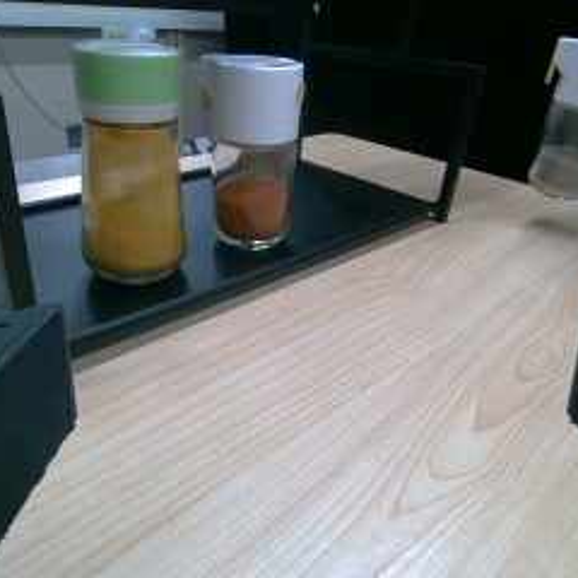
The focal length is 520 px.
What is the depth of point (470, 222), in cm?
55.3
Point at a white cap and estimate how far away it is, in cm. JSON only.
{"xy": [251, 85], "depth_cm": 36.7}
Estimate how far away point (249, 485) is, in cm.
23.4
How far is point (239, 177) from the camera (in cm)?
40.4
